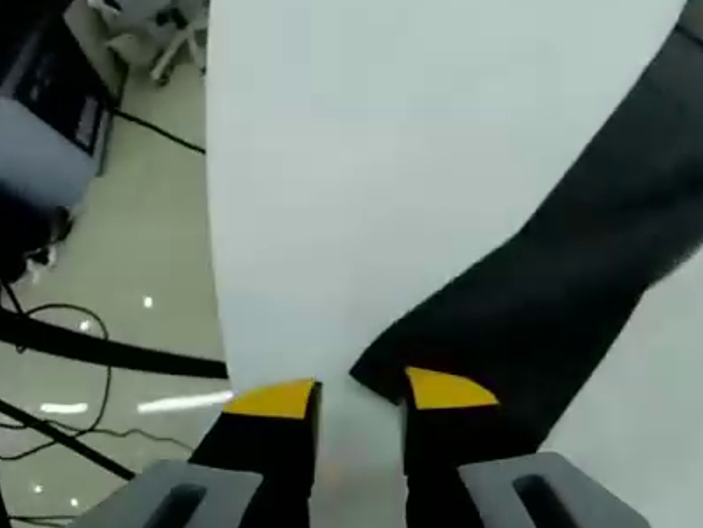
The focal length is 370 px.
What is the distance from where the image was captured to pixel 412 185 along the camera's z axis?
188 mm

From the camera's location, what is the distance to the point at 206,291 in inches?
45.47

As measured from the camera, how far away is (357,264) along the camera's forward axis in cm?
18.4

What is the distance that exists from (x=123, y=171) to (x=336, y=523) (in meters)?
1.805

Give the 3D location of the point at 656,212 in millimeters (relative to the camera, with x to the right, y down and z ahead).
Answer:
(148, -18, 135)

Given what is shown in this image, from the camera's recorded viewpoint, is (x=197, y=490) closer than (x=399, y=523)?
Yes

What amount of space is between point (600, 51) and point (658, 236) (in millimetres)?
129

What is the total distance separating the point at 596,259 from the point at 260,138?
0.209 metres

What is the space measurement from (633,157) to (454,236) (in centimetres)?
10.9

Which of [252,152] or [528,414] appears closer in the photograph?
[528,414]

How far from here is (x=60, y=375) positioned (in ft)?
4.091

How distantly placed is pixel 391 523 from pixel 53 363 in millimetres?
1833

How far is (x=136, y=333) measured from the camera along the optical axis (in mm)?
1202

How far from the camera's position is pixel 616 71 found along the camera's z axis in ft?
0.541

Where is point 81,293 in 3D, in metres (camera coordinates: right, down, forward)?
(-1.207, 0.181, 1.367)

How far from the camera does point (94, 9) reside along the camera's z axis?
4.254ft

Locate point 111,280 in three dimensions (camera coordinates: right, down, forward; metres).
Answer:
(-0.985, 0.105, 1.319)

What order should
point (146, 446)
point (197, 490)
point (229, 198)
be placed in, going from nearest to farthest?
1. point (197, 490)
2. point (229, 198)
3. point (146, 446)

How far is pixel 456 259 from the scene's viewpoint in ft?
0.557

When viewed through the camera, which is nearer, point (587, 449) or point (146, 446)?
point (587, 449)

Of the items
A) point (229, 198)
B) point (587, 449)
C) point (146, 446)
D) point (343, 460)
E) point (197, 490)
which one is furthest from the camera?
point (146, 446)

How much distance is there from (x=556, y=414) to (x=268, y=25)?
34.8 cm

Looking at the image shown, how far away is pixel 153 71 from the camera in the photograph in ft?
5.204
